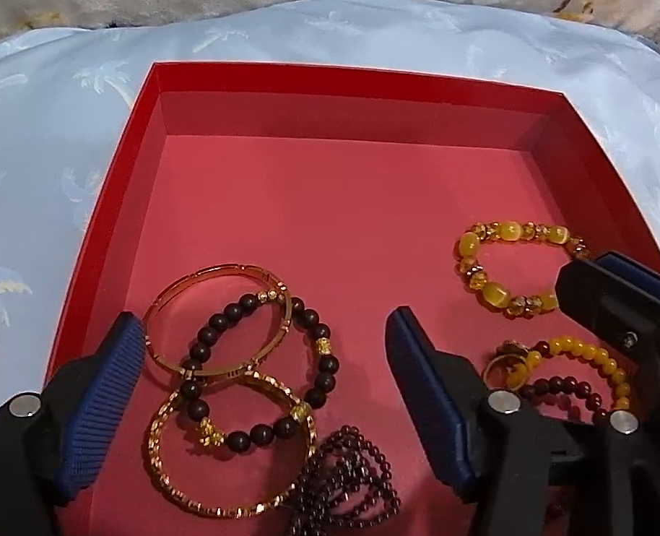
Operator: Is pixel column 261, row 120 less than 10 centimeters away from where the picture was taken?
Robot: No.
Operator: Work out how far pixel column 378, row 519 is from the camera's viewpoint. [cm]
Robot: 14.0 centimeters.
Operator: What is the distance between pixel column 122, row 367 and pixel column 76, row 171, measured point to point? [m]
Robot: 0.155 meters.
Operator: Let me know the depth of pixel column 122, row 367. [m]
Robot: 0.097 meters.
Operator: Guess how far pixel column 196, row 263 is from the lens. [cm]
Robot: 19.0 centimeters.
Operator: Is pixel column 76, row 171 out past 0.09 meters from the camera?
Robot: Yes.
